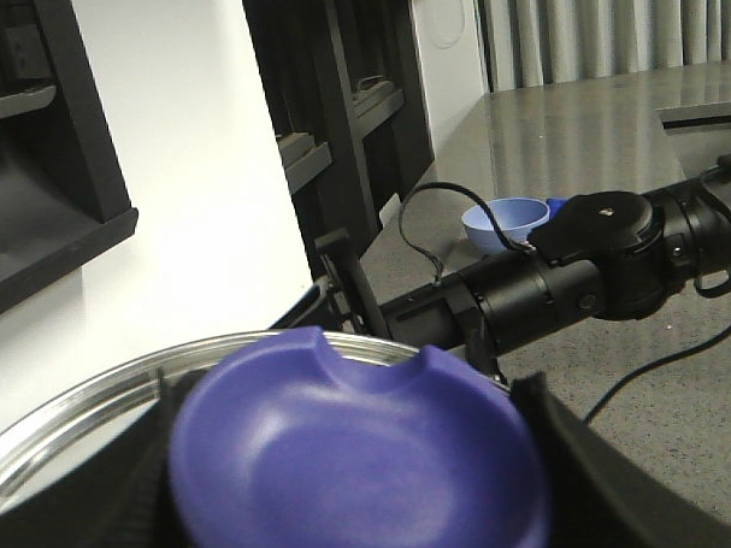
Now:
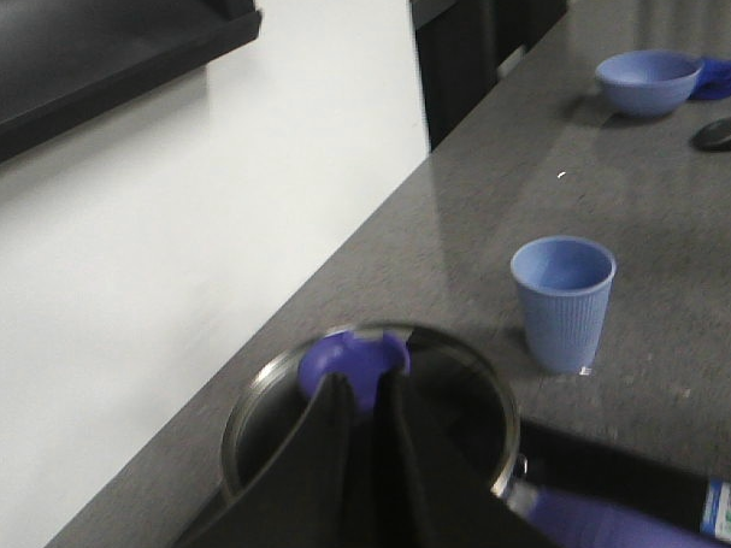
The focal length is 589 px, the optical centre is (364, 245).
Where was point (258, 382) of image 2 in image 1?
out of view
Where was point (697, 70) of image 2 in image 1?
[547, 212]
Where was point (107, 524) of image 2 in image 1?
out of view
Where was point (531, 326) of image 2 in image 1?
hidden
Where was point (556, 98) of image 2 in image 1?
[433, 244]
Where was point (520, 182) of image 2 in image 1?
hidden
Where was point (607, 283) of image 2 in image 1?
hidden
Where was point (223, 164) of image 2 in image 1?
[103, 359]
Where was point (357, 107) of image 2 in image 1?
[244, 278]
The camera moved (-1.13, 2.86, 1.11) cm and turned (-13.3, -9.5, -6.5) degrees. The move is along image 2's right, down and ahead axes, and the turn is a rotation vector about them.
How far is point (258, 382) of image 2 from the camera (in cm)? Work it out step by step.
Same point in image 1: out of view, so can't triangulate
Depth ≈ 38.1 cm
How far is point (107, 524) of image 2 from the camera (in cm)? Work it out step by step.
Same point in image 1: out of view, so can't triangulate
Depth ≈ 47.9 cm
